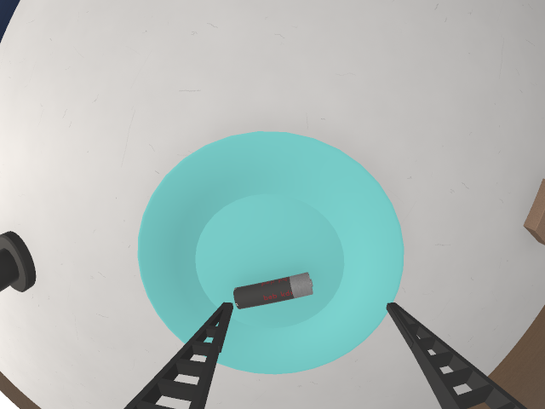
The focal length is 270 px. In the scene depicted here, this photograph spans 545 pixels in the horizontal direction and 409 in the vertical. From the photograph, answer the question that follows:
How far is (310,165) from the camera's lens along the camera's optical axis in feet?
0.69

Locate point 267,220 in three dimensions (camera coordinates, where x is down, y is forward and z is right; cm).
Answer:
(1.4, 23.4, -0.4)

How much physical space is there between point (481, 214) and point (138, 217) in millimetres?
356

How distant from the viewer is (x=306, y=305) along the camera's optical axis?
25.1cm

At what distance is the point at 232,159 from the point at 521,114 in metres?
0.32

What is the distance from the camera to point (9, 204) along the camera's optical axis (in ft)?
0.81

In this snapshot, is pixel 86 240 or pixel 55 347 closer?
pixel 86 240

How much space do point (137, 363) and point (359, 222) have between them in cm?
33.3

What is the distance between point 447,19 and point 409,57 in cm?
7.5

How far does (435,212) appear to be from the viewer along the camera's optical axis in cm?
23.0

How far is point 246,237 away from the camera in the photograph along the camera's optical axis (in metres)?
0.24

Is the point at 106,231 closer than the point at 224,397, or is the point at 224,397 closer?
the point at 106,231

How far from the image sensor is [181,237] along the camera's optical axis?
0.23 metres

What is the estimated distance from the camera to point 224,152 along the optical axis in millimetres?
206

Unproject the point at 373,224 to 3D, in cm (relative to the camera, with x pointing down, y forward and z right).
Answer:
(1.7, 21.9, 8.6)

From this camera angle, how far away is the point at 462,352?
10.66 inches

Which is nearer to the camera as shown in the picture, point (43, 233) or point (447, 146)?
point (447, 146)
